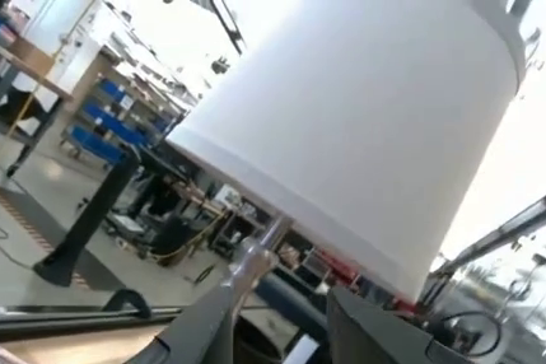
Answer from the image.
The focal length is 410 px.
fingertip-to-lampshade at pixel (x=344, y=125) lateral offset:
right 54 mm
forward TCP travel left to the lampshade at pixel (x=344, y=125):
178 mm
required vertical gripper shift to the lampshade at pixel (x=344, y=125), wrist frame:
up 30 mm
